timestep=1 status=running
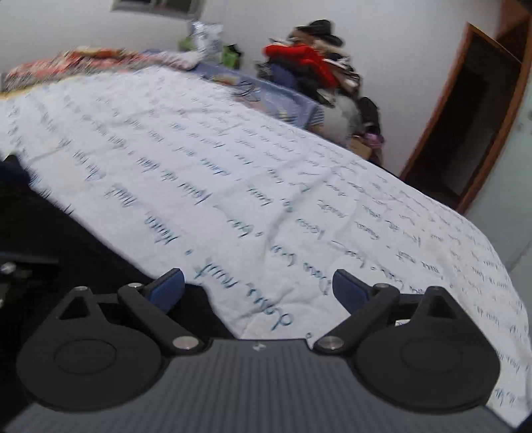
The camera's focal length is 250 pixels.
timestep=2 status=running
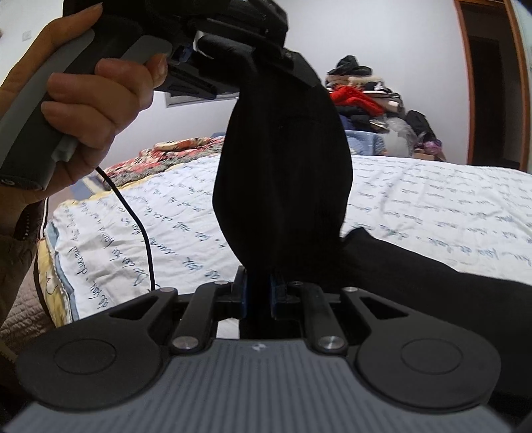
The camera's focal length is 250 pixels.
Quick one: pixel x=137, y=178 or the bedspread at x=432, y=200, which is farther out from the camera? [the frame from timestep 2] As for the bedspread at x=432, y=200 and pixel x=137, y=178, the farther away is pixel x=137, y=178.
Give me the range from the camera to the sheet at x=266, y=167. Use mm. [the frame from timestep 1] The estimated depth of the sheet at x=266, y=167 from the camera is 387 millimeters.
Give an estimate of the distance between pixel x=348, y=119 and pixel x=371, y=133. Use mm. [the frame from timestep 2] The vector from pixel x=348, y=119 to pixel x=371, y=133 has a length of 849 millimeters.
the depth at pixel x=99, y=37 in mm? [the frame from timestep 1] Measured from the camera, pixel x=99, y=37 is 1436 millimeters away.
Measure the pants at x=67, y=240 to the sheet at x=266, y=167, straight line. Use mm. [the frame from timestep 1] Taking depth into account, the pants at x=67, y=240 and the sheet at x=266, y=167 are 301 millimeters apart.
